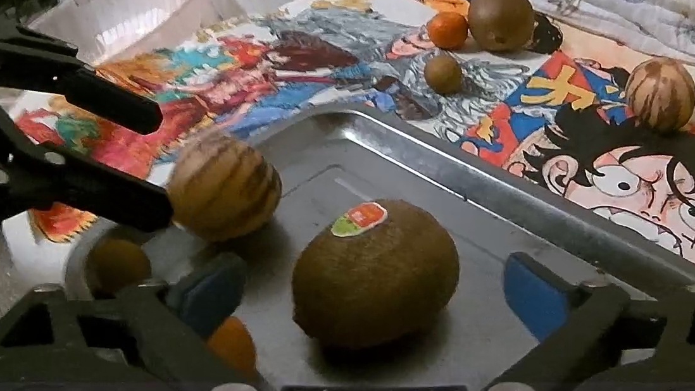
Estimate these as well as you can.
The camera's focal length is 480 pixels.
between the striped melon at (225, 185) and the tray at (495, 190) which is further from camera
tray
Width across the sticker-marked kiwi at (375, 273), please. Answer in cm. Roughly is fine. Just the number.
6
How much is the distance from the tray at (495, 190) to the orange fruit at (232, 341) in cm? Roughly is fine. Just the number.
15
